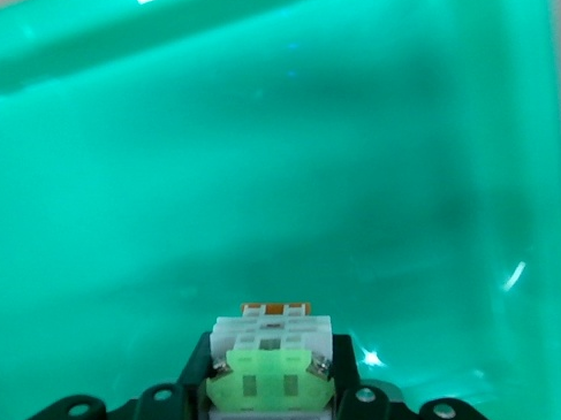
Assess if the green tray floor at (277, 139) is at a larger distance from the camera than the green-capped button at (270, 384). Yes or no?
Yes
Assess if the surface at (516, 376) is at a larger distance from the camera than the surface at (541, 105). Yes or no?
Yes
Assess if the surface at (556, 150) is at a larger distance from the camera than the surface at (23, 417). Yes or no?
No
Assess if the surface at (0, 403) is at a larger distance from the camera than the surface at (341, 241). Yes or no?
Yes
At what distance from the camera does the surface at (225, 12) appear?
Roughly 169 millimeters
